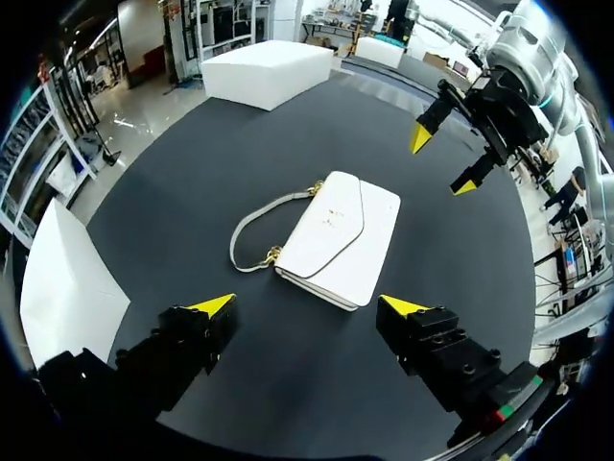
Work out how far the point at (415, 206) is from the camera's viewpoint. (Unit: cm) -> 39.9 centimetres
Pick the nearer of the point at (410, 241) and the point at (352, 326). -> The point at (352, 326)
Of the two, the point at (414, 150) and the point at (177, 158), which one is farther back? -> The point at (177, 158)
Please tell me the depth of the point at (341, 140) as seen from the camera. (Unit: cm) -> 47.8 centimetres
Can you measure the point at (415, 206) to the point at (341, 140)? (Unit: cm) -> 24.6 centimetres
